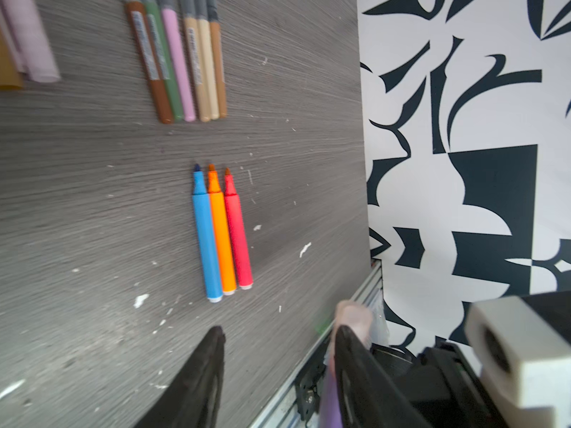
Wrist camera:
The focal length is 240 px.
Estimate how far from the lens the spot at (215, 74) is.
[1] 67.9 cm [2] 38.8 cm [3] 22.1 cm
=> [3]
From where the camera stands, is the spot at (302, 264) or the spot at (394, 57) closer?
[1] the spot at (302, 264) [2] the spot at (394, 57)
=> [1]
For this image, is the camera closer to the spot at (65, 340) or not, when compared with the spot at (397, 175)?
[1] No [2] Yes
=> [2]
